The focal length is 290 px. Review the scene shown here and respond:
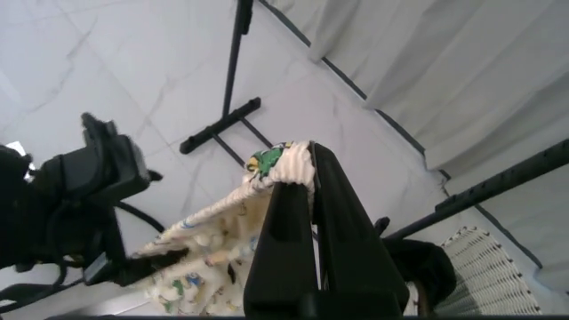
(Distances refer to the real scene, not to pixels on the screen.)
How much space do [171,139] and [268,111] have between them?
0.423 m

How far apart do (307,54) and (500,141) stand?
0.949 metres

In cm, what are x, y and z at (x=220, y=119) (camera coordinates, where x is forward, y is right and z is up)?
(113.0, -24.1, 16.2)

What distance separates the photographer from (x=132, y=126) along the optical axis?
1064mm

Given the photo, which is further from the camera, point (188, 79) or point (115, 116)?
point (188, 79)

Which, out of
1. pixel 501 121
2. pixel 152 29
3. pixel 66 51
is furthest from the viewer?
pixel 152 29

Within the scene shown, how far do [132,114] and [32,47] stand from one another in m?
0.480

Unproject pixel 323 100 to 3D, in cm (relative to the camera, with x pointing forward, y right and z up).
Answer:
(138.2, 19.9, 28.8)

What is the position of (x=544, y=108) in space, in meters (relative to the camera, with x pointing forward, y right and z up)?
(0.931, 0.863, 0.171)

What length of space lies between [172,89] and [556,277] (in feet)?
5.675

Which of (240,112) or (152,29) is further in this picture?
(152,29)

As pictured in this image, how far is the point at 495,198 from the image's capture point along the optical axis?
3.947ft

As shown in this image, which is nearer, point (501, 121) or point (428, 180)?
point (501, 121)

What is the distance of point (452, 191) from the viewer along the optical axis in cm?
124.9

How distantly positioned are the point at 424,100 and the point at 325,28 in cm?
56.5

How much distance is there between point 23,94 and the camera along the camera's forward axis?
1.004 meters

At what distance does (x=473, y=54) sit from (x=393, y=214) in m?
0.674

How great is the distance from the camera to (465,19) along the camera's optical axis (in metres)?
1.012

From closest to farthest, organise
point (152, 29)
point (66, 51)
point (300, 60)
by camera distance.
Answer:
1. point (66, 51)
2. point (152, 29)
3. point (300, 60)

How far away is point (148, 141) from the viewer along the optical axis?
1050 mm

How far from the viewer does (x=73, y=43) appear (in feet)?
3.832

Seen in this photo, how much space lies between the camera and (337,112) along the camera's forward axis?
1.369 m

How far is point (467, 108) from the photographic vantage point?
1.166 meters
